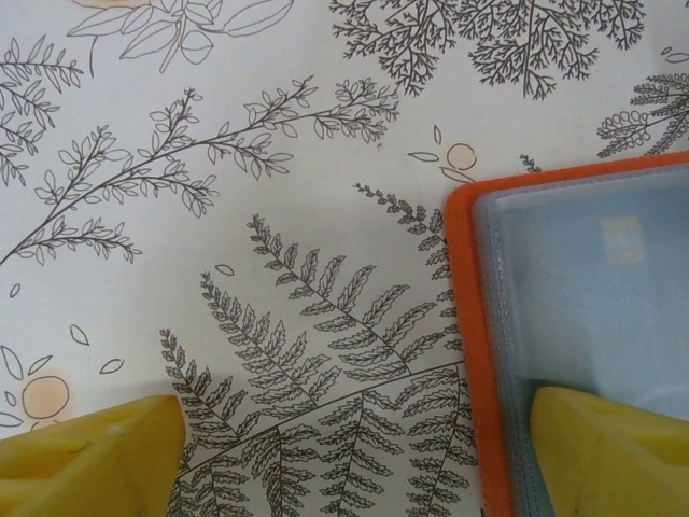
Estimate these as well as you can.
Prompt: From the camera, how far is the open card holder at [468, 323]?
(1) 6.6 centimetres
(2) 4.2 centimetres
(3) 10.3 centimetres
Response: 3

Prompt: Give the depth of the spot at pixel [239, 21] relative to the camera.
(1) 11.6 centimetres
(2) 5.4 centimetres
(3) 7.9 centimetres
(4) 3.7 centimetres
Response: 1

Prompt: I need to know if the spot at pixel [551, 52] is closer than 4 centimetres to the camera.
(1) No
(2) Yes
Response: 1

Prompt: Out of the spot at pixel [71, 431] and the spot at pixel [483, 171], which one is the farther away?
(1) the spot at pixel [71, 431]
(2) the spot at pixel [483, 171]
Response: 2

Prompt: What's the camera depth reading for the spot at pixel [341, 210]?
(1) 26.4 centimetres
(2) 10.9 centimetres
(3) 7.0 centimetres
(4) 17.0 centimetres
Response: 2

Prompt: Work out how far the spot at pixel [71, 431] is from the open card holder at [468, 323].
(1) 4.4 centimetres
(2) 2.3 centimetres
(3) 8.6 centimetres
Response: 3

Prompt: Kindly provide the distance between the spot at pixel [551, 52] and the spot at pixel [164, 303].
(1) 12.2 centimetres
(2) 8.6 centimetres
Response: 1

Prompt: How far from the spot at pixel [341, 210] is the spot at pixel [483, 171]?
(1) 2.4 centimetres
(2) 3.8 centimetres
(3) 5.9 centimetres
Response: 2

